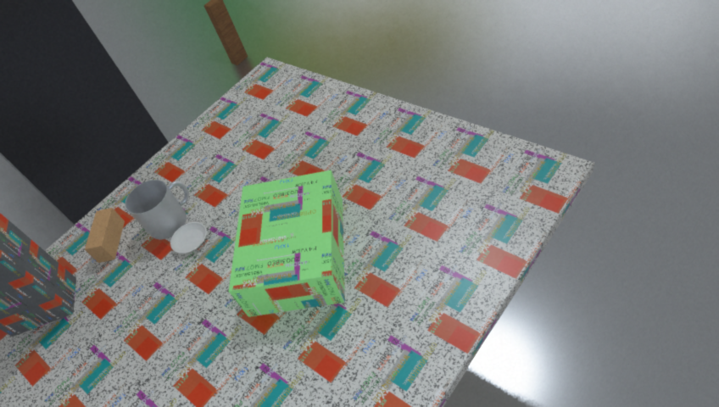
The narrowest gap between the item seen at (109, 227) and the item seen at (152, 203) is 64 millimeters.
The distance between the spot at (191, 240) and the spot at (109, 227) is 185 millimeters.
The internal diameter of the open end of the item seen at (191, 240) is 75 millimeters.
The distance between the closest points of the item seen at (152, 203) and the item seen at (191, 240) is 6 millimeters.
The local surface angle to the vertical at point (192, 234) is 89°.
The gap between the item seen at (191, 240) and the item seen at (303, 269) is 108 millimeters.
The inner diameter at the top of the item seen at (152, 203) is 90 millimeters.
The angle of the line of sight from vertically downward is 42°.
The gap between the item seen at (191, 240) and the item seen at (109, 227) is 133 millimeters.
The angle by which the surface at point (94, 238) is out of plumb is 90°.
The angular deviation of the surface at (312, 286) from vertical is 0°.
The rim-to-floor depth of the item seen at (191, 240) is 10 millimeters.
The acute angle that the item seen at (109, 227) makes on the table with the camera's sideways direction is 85°.
